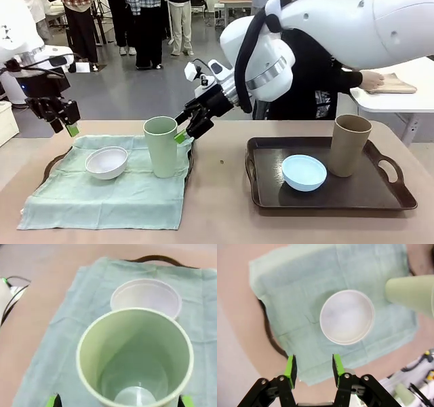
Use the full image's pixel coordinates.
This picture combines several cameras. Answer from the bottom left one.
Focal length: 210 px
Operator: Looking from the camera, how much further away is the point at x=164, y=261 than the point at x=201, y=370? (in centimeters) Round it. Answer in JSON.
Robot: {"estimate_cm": 15}
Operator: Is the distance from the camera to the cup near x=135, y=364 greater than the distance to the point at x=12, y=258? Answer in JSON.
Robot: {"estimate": false}
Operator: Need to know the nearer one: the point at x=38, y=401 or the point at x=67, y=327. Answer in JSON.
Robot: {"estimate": "point at x=38, y=401"}
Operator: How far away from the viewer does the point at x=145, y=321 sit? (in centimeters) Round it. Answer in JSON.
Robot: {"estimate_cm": 18}
